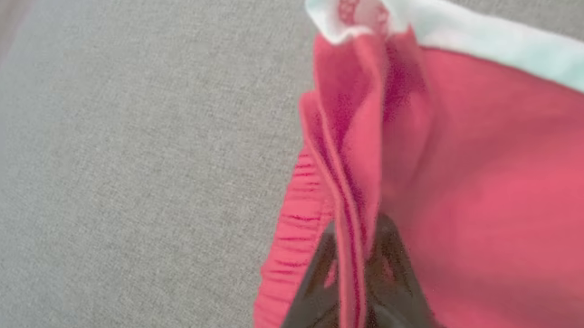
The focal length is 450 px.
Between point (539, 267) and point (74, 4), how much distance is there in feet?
1.401

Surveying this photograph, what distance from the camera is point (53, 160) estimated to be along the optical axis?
33.8 cm

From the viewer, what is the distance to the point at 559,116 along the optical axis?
5.34 inches

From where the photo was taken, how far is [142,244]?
253mm

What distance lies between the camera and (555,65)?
141 mm

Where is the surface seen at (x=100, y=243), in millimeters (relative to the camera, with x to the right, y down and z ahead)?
(-111, 47, 276)

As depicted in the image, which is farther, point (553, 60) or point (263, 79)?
point (263, 79)

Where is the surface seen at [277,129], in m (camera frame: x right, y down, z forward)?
(-0.007, -0.017, 0.222)

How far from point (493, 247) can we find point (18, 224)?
333 mm

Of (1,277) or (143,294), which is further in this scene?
(1,277)

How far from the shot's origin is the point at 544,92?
5.47 inches

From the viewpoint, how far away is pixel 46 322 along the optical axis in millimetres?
288

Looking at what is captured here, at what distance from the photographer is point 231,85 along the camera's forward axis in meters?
0.253

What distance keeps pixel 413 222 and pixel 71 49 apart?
13.54 inches

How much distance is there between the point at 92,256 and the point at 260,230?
0.411 ft

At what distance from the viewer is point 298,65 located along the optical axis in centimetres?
23.0

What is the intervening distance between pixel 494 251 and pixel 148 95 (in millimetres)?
236

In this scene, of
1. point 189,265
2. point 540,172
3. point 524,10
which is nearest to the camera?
point 540,172

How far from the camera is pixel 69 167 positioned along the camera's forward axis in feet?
1.060

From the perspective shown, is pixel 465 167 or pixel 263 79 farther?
pixel 263 79

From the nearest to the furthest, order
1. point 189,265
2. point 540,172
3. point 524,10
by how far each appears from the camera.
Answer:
1. point 540,172
2. point 524,10
3. point 189,265

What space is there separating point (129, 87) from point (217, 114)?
9.3 centimetres

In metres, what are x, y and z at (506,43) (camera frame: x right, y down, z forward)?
(0.075, -0.043, 0.150)
